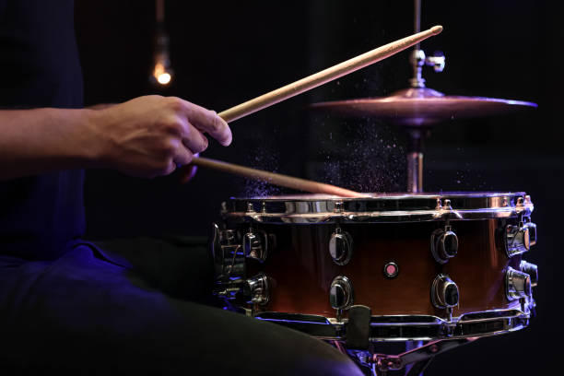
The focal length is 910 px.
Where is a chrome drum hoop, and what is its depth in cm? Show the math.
Position in the image: (376, 208)
Opposite edges: (221, 211), (531, 205)
Span in the image = sqrt((531 - 221)**2 + (211 - 205)**2) = 310 px
Actual span ~ 36.8 cm
Distance = focal length * actual span / span in the image = 910 * 36.8 / 310 = 108.0 cm
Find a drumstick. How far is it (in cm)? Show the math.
Position in the image: (325, 76)
Opposite edges: (220, 116), (441, 28)
Span in the image = sqrt((441 - 220)**2 + (116 - 28)**2) = 238 px
Actual span ~ 28.8 cm
Distance = focal length * actual span / span in the image = 910 * 28.8 / 238 = 110.1 cm
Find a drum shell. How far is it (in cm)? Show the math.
Position in the image: (369, 263)
Opposite edges: (247, 265), (518, 265)
Span in the image = 518 - 247 = 271 px
Actual span ~ 32.5 cm
Distance = focal length * actual span / span in the image = 910 * 32.5 / 271 = 109.1 cm
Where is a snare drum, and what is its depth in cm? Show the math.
Position in the image: (380, 262)
Opposite edges: (214, 259), (534, 267)
Span in the image = sqrt((534 - 214)**2 + (267 - 259)**2) = 320 px
Actual span ~ 38.4 cm
Distance = focal length * actual span / span in the image = 910 * 38.4 / 320 = 109.2 cm
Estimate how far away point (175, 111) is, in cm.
99.0
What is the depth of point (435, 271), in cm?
108.5
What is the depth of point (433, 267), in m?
1.08
